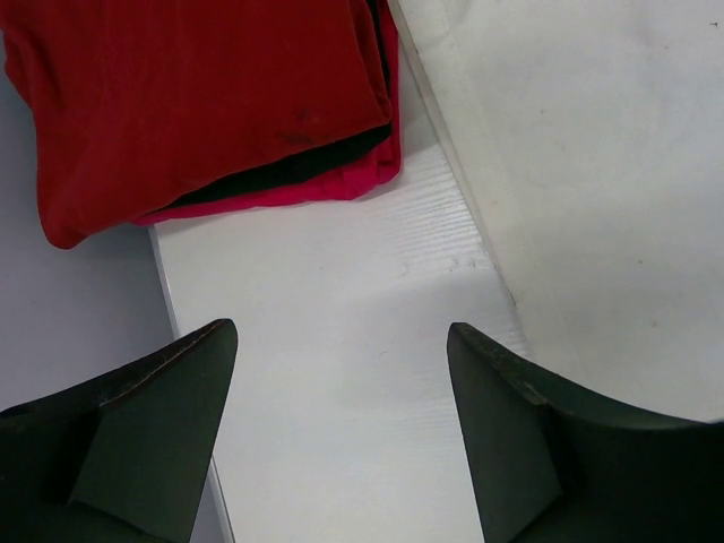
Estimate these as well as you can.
Could you estimate how far point (317, 371) is from the camera?
[A] 20.6 inches [B] 11.9 inches [C] 35.7 inches
B
the depth at point (360, 509)?
[A] 2.9 inches [B] 1.5 inches [C] 5.9 inches [D] 11.8 inches
D
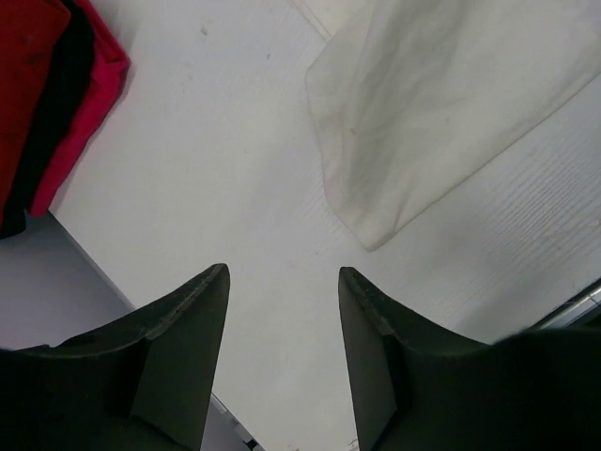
Could you estimate how far point (436, 15) is from the camera?
[A] 6.1 inches [B] 19.0 inches [C] 13.0 inches [D] 8.9 inches
D
the depth at point (337, 41)?
[A] 9.9 inches [B] 17.7 inches
A
